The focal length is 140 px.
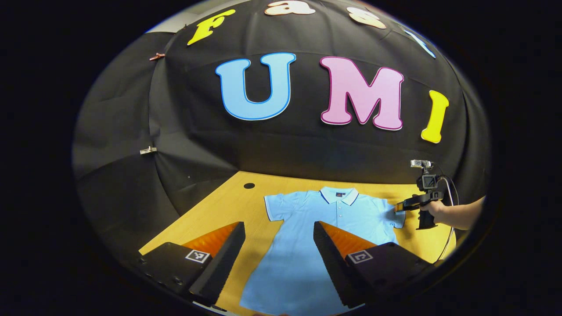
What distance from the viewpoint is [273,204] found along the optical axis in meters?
0.512

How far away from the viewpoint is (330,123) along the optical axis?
47.7 cm

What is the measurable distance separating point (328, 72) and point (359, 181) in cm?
54.4

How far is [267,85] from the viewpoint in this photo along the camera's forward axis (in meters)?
0.452

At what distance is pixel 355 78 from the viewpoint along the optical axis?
0.373 m

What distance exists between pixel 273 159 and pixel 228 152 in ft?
0.748

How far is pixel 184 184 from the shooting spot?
641 millimetres

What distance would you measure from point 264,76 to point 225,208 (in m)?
0.574

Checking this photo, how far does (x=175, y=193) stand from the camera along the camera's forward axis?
0.600m

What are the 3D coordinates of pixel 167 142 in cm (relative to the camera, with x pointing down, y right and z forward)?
(-10.8, -60.9, 54.6)

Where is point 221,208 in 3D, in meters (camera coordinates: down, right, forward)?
(0.198, -0.232, 0.465)

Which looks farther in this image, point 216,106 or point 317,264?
point 216,106

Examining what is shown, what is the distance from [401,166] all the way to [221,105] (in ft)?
2.848

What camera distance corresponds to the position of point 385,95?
1.209 feet

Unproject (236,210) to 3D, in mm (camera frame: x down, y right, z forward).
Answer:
(201, -171, 468)

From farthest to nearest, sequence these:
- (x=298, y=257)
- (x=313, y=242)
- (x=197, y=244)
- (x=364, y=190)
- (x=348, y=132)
1. (x=364, y=190)
2. (x=348, y=132)
3. (x=313, y=242)
4. (x=298, y=257)
5. (x=197, y=244)

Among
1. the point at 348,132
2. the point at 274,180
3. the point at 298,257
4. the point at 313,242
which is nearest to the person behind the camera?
the point at 298,257

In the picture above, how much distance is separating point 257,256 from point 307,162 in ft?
1.491

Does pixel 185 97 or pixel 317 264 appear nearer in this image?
pixel 317 264

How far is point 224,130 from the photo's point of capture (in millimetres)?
581

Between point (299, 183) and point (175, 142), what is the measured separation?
26.92 inches

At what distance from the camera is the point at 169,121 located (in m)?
0.538

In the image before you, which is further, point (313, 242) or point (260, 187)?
point (260, 187)
